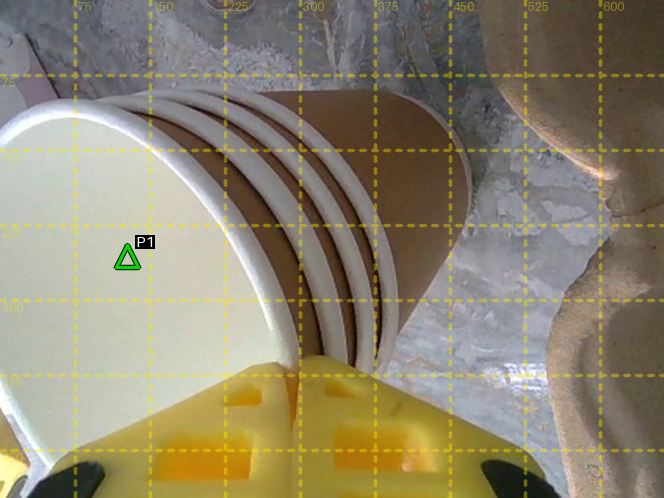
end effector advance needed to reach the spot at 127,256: 58 millimetres
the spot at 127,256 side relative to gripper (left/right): left
